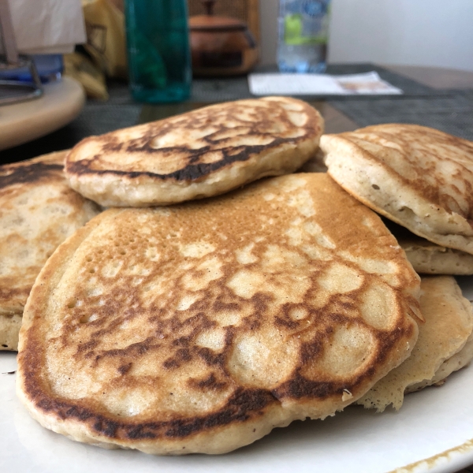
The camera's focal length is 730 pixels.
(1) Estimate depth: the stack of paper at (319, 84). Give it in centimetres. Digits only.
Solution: 94.5
